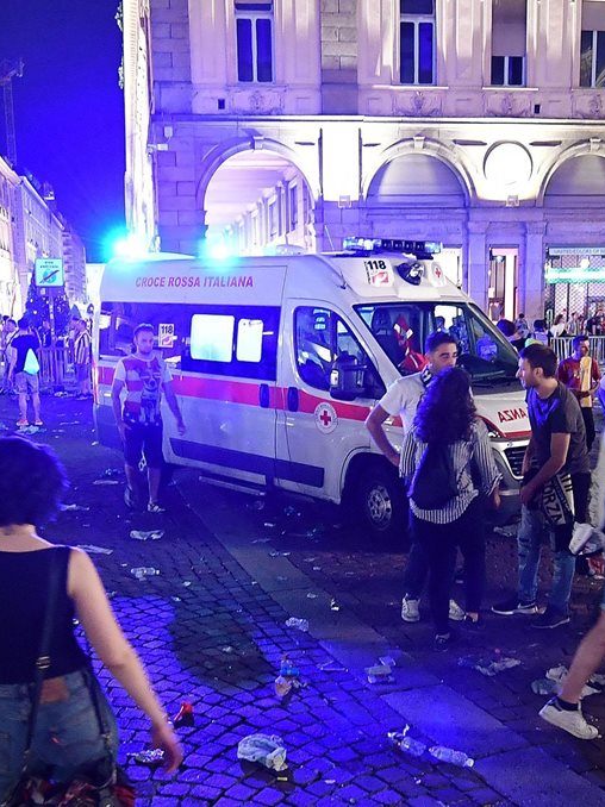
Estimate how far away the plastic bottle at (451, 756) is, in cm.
403.9
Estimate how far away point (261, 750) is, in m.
4.06
